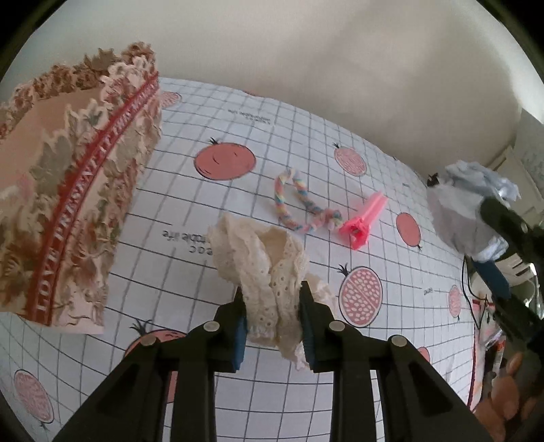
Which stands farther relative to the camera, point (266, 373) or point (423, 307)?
point (423, 307)

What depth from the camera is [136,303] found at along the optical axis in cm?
13.4

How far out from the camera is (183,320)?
14.2 centimetres

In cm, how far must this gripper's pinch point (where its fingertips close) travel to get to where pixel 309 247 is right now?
8.9

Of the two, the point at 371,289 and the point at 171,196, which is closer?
the point at 171,196

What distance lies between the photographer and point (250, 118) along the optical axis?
0.276 m

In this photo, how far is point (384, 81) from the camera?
28.8cm

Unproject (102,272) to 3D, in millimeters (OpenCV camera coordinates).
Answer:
(-128, 30, 119)

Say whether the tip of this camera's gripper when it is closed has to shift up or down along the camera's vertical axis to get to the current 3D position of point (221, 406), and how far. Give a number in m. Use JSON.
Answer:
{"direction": "down", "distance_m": 0.101}

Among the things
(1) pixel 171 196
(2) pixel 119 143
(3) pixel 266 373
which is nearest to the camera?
(2) pixel 119 143

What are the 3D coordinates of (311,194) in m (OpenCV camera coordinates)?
(0.049, -0.046, 0.241)

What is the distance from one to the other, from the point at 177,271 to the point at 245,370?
9.7 cm

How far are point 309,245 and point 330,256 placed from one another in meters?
0.026

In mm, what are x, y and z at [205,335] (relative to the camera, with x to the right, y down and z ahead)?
(-25, 39, 71)

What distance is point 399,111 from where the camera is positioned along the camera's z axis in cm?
33.3

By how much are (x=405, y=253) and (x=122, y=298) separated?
1.110 feet

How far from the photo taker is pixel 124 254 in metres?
0.147

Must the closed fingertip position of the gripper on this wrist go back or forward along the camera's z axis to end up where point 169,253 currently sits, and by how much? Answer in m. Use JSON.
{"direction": "forward", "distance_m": 0.031}

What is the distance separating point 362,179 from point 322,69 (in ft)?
0.772

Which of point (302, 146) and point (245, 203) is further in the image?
point (302, 146)

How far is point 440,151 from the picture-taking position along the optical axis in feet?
1.246

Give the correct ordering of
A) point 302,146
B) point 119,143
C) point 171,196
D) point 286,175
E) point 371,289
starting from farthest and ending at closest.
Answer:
1. point 302,146
2. point 286,175
3. point 371,289
4. point 171,196
5. point 119,143

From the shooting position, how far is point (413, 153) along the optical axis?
415 mm

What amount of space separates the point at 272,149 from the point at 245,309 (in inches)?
8.63

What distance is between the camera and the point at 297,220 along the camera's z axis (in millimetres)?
217

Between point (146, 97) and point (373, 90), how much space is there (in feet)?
1.326

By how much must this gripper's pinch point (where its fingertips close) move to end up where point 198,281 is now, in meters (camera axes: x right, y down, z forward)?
(-0.059, 0.004, 0.029)
